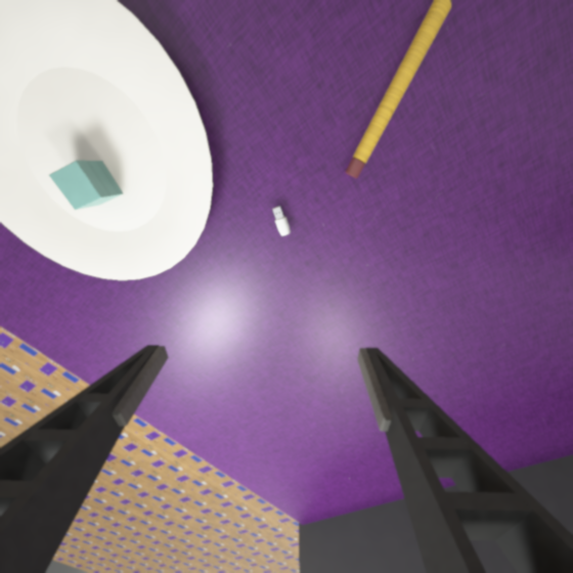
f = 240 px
In terms of depth, which comes first from the camera: the plate located at (109, 116) or the spot at (512, 470)?
The plate located at (109, 116).
How far back from the lens is the block located at (86, 183)? Say it as you would aloud.
Twenty-two centimetres.
Give me the range from the camera to the marker located at (399, 84). Say it as you would aloud.
Twenty centimetres.
For this image, determine the depth of the spot at (277, 521). Say it as you would aloud.
Two hundred centimetres.
Does the plug located at (281, 221) sit beyond the 34 centimetres mark from the camera?
Nope.
What depth does the camera see the spot at (263, 73) at? Say it as you would aloud.
Twenty-one centimetres.
how far away is the spot at (234, 463) from the camera in this shot
Say it as you would aloud.
Fifty centimetres.
